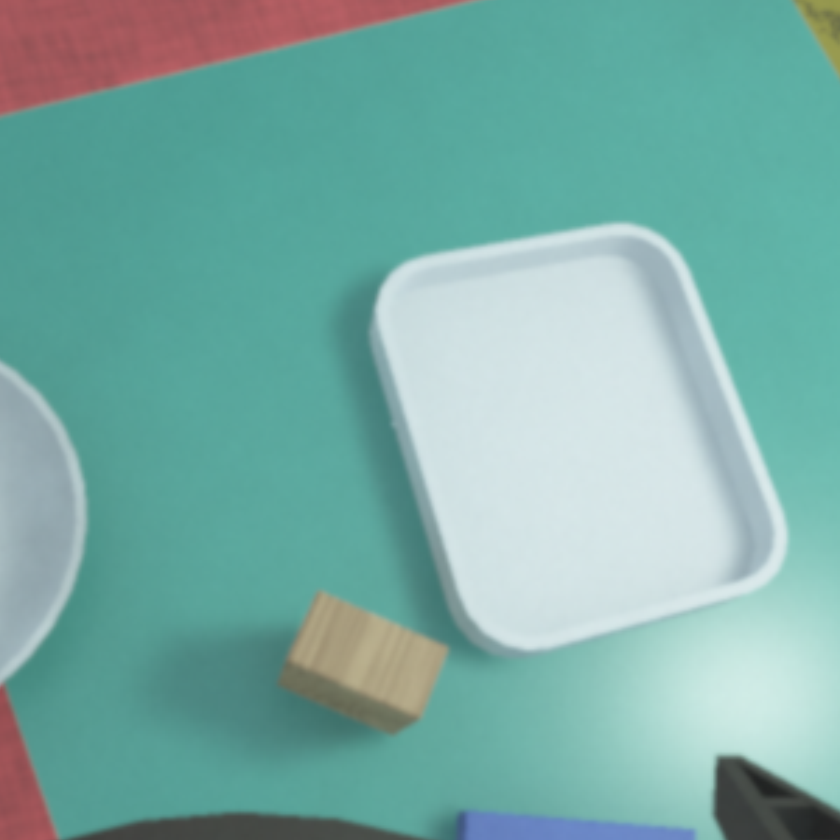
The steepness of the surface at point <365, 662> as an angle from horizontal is 0 deg.
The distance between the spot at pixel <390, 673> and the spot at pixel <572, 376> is 16.0 centimeters.
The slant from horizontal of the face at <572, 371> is 0 deg.
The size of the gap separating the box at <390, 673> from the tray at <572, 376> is 2.3 centimeters.
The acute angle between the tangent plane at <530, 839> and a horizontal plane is 0 deg.
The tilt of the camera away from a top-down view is 24 deg.
